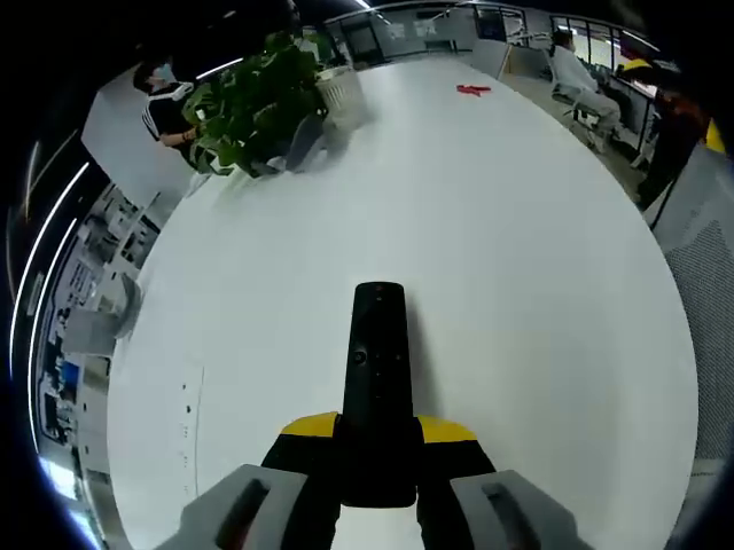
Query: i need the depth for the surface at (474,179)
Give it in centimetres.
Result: 25.2 centimetres
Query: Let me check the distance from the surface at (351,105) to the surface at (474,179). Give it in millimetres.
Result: 322 millimetres
